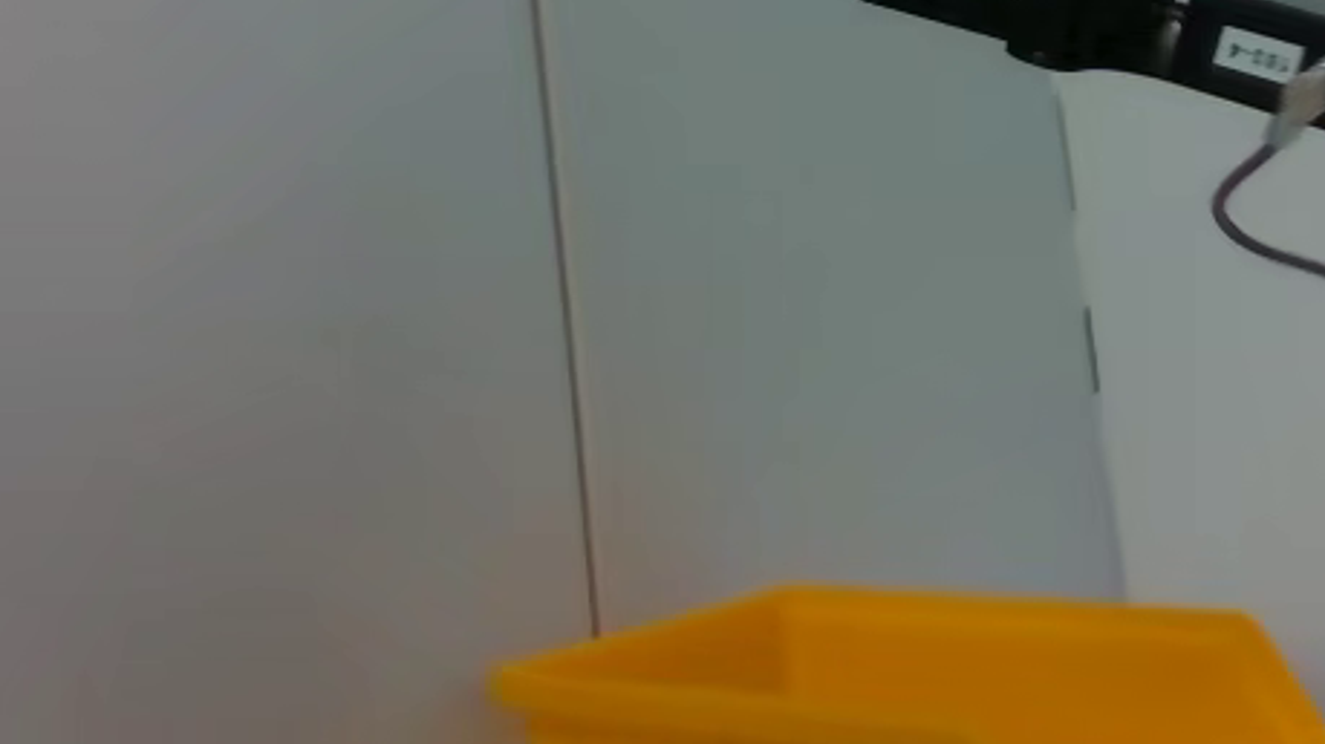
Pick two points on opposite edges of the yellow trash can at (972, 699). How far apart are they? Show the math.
Actual span ≈ 23.3 cm
Edge pixels: (500, 699), (1306, 699)
Span in the image = 1306 − 500 = 806 px
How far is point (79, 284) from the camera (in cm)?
47.2
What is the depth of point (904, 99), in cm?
80.9
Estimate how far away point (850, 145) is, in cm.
76.6
